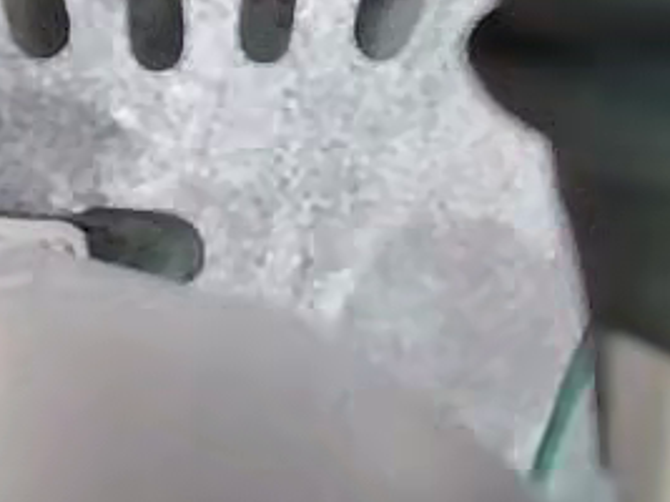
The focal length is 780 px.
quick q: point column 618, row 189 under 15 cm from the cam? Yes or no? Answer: Yes
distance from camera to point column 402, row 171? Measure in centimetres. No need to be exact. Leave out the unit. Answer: 65
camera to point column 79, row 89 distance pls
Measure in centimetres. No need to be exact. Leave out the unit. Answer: 59
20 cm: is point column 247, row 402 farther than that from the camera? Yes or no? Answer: No
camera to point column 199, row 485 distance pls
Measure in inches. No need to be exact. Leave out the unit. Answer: 5
